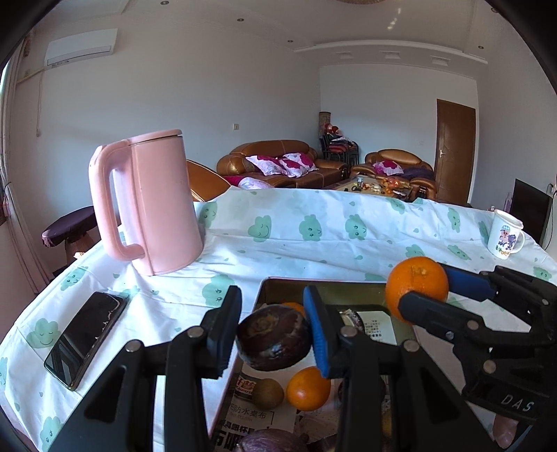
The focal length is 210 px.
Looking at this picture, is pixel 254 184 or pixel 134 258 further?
pixel 254 184

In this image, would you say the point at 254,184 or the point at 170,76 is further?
the point at 170,76

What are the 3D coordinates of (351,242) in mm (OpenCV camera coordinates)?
(146, 8, 375)

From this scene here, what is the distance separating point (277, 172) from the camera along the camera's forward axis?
2454 millimetres

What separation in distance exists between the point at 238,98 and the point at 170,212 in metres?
2.987

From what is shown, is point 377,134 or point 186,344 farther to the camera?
point 377,134

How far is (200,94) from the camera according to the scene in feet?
6.842

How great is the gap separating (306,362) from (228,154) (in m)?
2.851

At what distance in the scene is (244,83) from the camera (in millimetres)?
2502

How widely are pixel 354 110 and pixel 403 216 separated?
449.3cm

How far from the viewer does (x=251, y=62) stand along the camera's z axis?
2.429 meters

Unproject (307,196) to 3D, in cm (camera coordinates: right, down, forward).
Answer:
(7.3, -8.8, 44.2)

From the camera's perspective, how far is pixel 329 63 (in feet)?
11.161

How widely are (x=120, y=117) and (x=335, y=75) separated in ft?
14.184

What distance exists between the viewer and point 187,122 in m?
2.108

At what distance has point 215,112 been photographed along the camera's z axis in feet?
7.721

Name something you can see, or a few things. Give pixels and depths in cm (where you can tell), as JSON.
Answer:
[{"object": "black phone", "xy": [87, 339]}, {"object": "pink tin box", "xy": [313, 283]}, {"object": "dark purple-brown fruit", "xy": [273, 337], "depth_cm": 8.8}, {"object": "white cartoon mug", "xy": [505, 238]}, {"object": "cloud-print tablecloth", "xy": [313, 236], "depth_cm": 39.6}, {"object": "small brown fruit", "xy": [267, 393], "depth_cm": 12.7}]

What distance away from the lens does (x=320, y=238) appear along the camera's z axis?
39.1 cm
